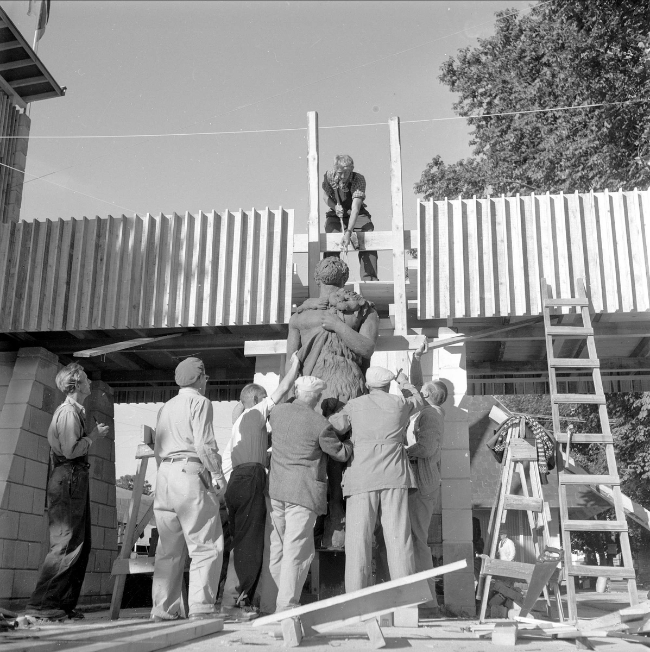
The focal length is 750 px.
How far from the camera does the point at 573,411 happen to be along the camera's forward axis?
64.9ft

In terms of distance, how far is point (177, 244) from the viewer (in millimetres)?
8453

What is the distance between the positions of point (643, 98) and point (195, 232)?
10.5 metres

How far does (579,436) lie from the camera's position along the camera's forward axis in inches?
244

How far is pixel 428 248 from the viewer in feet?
26.7

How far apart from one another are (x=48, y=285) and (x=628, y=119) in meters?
11.5

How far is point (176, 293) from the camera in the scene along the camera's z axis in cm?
835

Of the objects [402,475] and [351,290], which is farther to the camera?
[351,290]

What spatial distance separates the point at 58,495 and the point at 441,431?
283 cm

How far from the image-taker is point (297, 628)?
3922mm

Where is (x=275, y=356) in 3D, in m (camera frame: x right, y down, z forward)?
(-0.53, 0.33, 8.03)

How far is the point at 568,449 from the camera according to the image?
6.19m

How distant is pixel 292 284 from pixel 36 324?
114 inches

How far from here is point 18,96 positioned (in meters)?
10.7

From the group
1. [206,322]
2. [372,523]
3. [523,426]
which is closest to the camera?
[372,523]

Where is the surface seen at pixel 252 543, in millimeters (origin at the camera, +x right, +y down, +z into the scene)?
(-512, 1537, 5324)

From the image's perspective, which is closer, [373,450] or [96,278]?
[373,450]

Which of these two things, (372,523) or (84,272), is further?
(84,272)

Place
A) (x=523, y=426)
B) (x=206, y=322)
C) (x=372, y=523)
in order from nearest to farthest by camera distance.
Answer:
1. (x=372, y=523)
2. (x=523, y=426)
3. (x=206, y=322)

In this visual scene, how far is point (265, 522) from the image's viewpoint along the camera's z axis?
5.38m

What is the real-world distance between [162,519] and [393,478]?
1.50m

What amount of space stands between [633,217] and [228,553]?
17.7ft

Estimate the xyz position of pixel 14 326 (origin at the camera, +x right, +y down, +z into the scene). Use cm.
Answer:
(-347, 0, 841)
